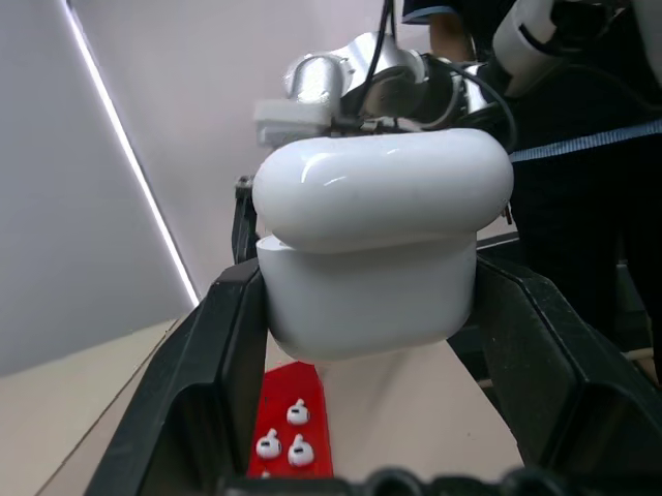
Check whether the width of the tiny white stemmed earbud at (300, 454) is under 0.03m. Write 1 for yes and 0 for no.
1

